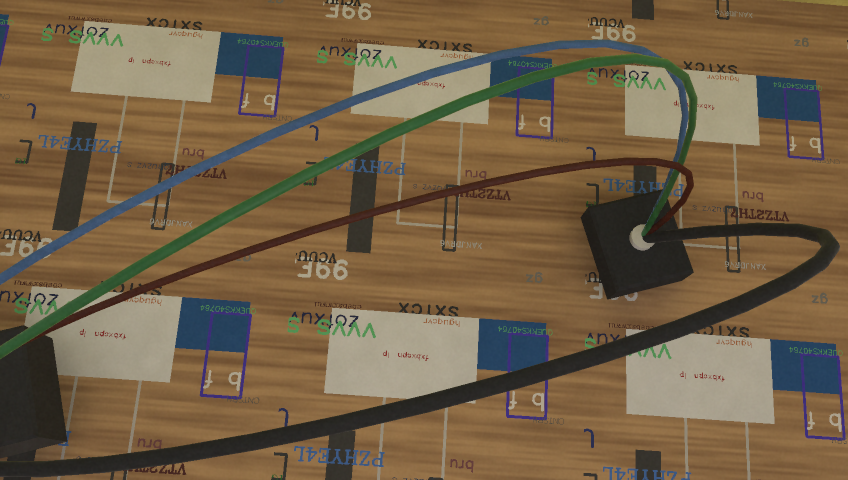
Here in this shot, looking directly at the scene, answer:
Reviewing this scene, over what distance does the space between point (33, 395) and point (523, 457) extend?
11.45 inches

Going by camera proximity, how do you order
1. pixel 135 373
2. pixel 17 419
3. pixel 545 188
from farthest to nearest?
pixel 545 188 > pixel 135 373 > pixel 17 419

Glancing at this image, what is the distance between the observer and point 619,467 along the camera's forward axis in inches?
20.92

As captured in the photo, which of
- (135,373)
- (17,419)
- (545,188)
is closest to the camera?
(17,419)

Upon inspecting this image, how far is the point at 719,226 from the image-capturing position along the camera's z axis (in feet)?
1.609

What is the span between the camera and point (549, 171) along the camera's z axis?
15.99 inches

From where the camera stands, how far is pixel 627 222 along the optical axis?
549 millimetres

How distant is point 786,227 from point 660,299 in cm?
13.5

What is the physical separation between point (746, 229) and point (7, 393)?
0.422 metres

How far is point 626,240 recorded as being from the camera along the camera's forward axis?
545mm

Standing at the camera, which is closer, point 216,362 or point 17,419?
point 17,419

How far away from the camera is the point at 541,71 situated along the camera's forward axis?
0.298m

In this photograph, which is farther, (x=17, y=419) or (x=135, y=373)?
(x=135, y=373)

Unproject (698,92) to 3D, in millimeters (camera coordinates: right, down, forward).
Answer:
(196, -105, 608)

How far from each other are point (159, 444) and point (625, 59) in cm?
36.6

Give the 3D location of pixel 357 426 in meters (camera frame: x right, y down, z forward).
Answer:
(-0.027, 0.075, 0.341)

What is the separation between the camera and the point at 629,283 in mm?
538

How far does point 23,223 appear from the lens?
1.824 feet

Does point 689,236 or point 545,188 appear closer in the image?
point 689,236

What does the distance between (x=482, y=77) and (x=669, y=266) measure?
185mm

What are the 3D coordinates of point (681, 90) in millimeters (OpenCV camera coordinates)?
(135, -78, 445)

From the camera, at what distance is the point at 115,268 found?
55.1cm

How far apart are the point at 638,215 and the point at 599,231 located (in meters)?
0.028
